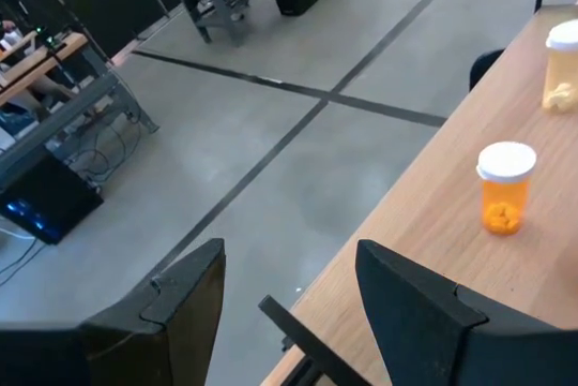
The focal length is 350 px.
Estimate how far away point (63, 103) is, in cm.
256.3
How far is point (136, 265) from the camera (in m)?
1.863
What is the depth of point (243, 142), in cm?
214.3
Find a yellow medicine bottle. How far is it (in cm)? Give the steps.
Location: (506, 161)
Edges: (483, 182), (527, 193)
Apparent size = sqrt((527 - 483)^2 + (193 - 182)^2) = 45 px
Real size: about 2.5 cm
Depth = focal length * real size / apparent size = 350 * 2.5 / 45 = 19.4 cm
